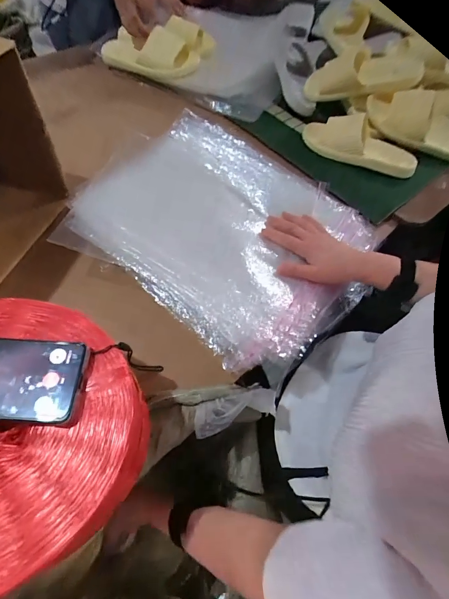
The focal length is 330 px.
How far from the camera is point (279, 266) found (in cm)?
53.5

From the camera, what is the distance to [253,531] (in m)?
0.412

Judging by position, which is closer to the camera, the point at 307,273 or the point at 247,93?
the point at 307,273

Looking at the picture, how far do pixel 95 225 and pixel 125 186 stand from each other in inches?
3.83

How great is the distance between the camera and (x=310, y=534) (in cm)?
33.4

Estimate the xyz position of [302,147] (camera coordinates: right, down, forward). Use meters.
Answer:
(0.176, -0.346, 0.746)

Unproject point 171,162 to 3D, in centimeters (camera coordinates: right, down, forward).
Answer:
(-10.0, -25.7, 61.5)

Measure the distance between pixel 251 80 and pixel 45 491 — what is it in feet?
2.926

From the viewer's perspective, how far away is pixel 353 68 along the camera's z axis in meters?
0.776

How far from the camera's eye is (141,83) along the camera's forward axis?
2.880ft

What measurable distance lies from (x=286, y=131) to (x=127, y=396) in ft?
2.324

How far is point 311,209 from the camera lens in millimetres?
613

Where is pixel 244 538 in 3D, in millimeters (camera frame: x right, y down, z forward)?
(24, 297, 409)

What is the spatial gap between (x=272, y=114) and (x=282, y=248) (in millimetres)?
481

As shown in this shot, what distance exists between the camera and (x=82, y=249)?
0.470 meters

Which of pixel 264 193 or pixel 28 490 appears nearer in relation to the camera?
pixel 28 490

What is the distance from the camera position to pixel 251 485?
515mm

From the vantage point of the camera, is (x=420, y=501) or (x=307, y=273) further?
(x=307, y=273)

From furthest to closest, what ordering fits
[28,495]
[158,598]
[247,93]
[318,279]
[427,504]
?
[247,93] > [158,598] > [318,279] > [28,495] > [427,504]

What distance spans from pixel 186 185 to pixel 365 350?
457 millimetres

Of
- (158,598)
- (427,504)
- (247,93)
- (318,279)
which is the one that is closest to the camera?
(427,504)

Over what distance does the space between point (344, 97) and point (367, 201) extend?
0.901 feet

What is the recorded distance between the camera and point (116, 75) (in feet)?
2.990
